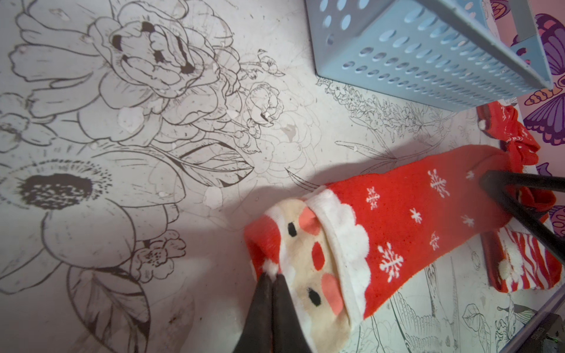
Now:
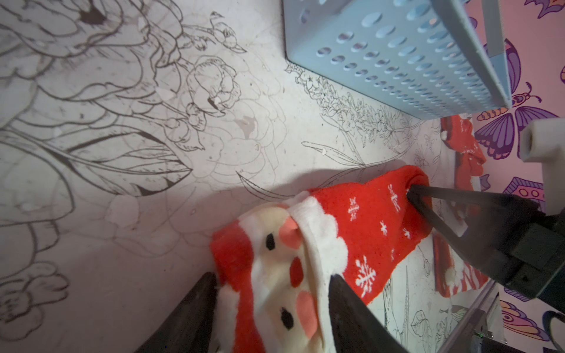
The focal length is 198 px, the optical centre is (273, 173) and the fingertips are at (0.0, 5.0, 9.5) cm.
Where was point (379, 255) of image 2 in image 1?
[409, 242]
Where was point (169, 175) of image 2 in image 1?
[239, 172]
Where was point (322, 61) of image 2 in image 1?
[348, 72]
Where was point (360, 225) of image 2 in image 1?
[382, 213]
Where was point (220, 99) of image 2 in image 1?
[269, 113]
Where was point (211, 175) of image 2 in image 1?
[267, 171]
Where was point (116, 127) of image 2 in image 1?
[205, 140]
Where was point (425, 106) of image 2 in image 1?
[454, 98]
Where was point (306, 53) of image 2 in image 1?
[333, 68]
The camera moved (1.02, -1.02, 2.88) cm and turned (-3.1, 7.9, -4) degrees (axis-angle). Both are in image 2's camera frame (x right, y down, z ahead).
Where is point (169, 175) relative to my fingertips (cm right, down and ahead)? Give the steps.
Same point in image 1: (239, 172)
Lens distortion: small
Corrected for the turn = (239, 172) rotated by (3.1, -7.9, 4) degrees = (210, 158)
Shift in x = 210 - 169 = 41 px
Pixels from centre = 210 - 273 = -63 px
Depth = (focal length × move right - pixels from centre × move ahead) / shift = (198 × 1.02 - (-63) × 2.88) / 41 = (201.96 - (-181.44)) / 41 = 383.4 / 41 = 9.4 cm
Right of the camera = (x - centre x) × depth / focal length = (169 - 273) × 9.4 / 198 = -4.9 cm
Down from the camera = (y - centre y) × depth / focal length = (175 - 173) × 9.4 / 198 = 0.1 cm
Offset = (right, down, depth) - fingertips = (-4.9, 0.1, 9.4) - (0.0, 5.0, 9.5) = (-4.9, -4.9, -0.1) cm
If I closed now, would that point be between the fingertips? no
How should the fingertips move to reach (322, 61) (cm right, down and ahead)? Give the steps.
Same point in image 1: (348, 72)
Lens distortion: small
Corrected for the turn = (348, 72) rotated by (3.1, -7.9, 4) degrees = (327, 67)
Shift in y = 67 - 61 = 6 px, too small to triangulate
Depth ≈ 13.7 cm
Right of the camera ≈ 3.5 cm
Down from the camera ≈ -7.3 cm
Offset = (right, down, depth) - fingertips = (3.5, -7.3, 13.7) - (0.0, 5.0, 9.5) = (3.5, -12.3, 4.2) cm
If I closed now, would that point be between the fingertips? no
